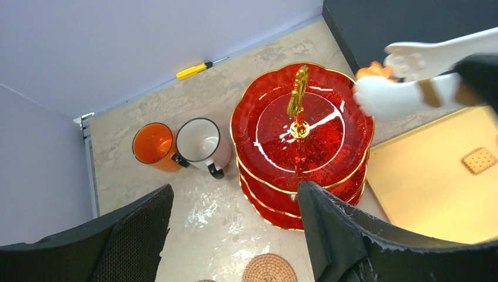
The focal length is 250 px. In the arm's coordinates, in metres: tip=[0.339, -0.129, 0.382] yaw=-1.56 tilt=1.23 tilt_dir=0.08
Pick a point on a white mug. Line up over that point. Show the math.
White mug: pixel (202, 145)
Going straight down, the gripper lands at: (281, 226)
Offset right in the image ≈ -0.155 m
Offset up in the image ≈ 0.163 m
Image right, in the arm's axes = (cos(yaw), sin(yaw)) = (cos(-1.56), sin(-1.56)) = (0.011, -1.000)
Image up, in the arm's axes = (-sin(yaw), cos(yaw)) = (1.000, 0.011)
Move = offset right × image right + offset up × image up = -0.155 × (0.011, -1.000) + 0.163 × (1.000, 0.011) = (0.161, 0.157) m
Target = tip + move = (0.339, -0.129) + (0.161, 0.157) = (0.500, 0.028) m
Length of the move = √(0.161² + 0.157²) = 0.225 m
Lined up already (within 0.02 m)? 0.225 ≥ 0.02, so no
